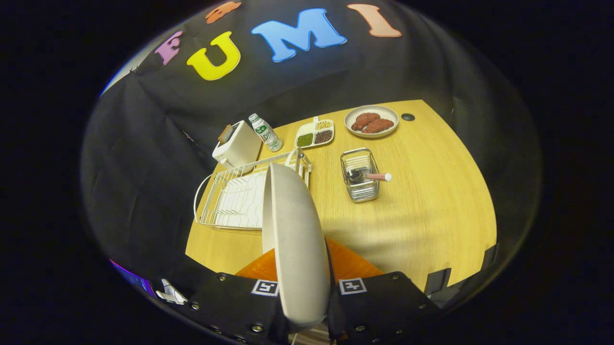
How far back from the lens is the rack at pixel column 235, row 196? No need to be exact.
The camera is 549 mm from the rack at pixel column 235, row 196.
From the camera's point of view, is the desk at pixel column 431, row 201 more than 530 mm away?
No.
I want to know how far the point at column 336, row 121 is from the camera. No need to be exact.
618 mm or so.
Not the pixel distance, the real one: how far is the point at column 376, row 127 from the desk at pixel column 431, row 201? No need to be exact.
I'd say 328 mm.
